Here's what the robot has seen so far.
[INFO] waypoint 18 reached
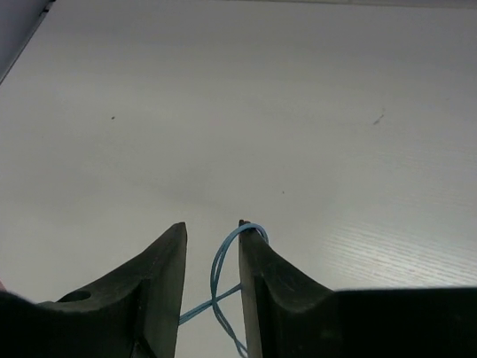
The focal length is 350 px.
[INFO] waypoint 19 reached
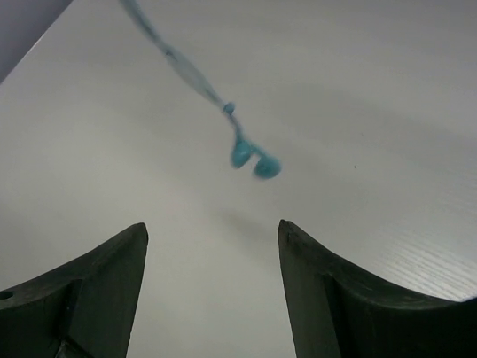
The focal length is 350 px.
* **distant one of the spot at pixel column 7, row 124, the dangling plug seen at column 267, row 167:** the spot at pixel column 7, row 124
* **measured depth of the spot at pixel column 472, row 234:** 25.8cm
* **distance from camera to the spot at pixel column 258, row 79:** 38.8cm
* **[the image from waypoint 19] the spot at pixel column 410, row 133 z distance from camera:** 30.7cm
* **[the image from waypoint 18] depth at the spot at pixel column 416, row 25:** 47.4cm
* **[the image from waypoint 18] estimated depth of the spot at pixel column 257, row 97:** 48.1cm
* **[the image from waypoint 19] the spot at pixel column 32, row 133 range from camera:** 47.5cm
